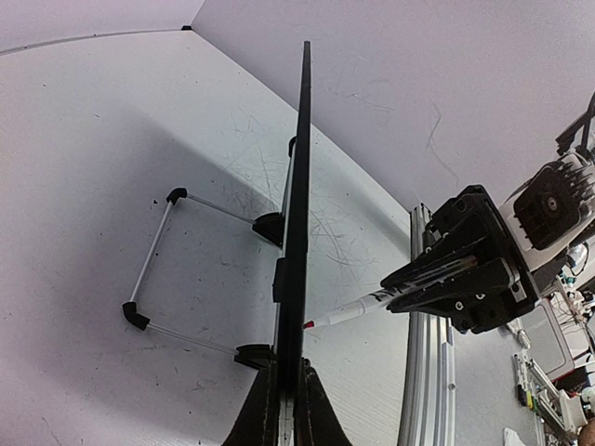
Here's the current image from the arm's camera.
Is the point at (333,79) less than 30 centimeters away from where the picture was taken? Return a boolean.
false

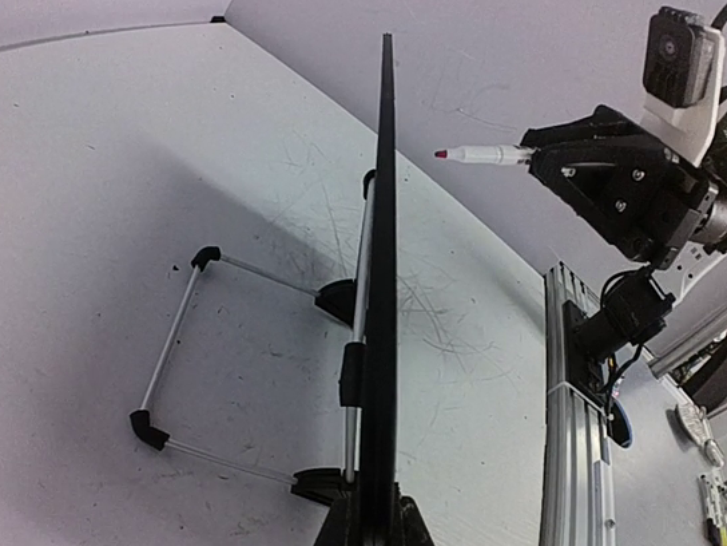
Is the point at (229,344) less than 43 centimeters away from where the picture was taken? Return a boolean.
true

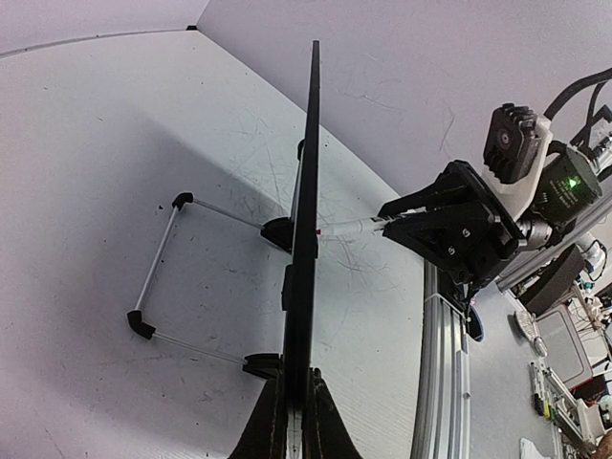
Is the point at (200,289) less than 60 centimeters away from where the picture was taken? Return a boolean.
true

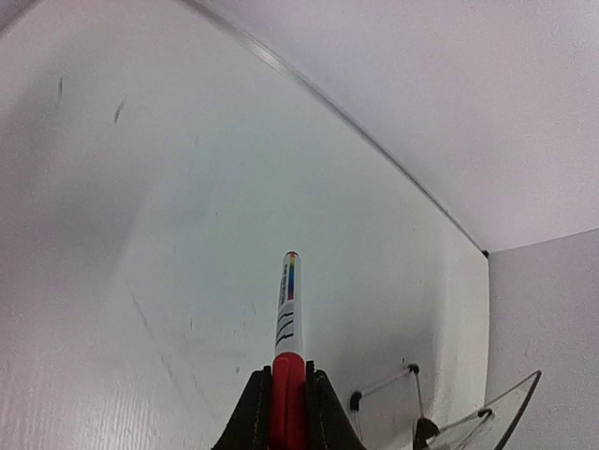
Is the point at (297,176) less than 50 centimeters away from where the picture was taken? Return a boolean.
true

